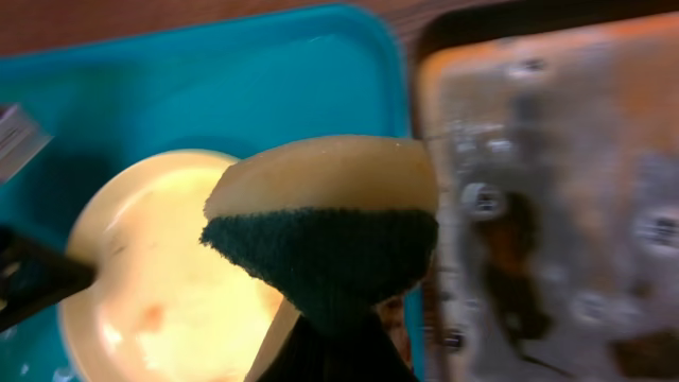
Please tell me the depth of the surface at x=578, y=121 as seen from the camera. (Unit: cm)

20.3 cm.

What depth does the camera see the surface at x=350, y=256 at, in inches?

2.8 in.

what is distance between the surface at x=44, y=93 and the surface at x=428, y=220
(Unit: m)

0.345 m.

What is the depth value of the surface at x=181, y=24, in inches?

10.5 in.

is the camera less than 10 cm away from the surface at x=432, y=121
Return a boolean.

False

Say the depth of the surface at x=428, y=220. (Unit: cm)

7.4 cm.

